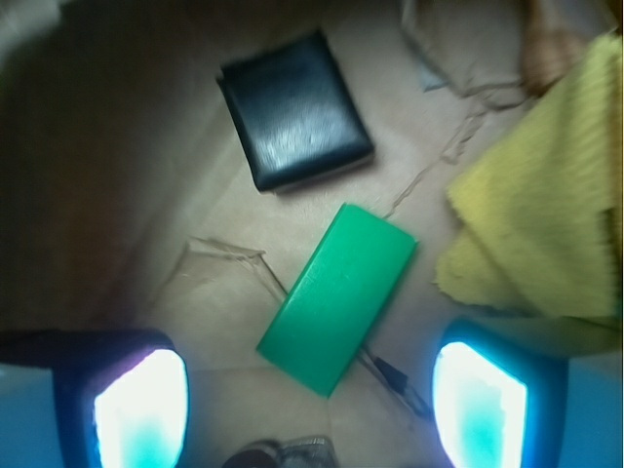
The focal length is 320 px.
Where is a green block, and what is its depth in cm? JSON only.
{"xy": [315, 335], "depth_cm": 10.8}
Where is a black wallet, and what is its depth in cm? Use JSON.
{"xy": [299, 127], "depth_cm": 11.0}
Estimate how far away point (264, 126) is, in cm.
11.2
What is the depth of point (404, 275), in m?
0.118
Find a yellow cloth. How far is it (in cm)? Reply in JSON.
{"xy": [531, 251], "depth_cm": 7.8}
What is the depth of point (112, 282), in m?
0.137
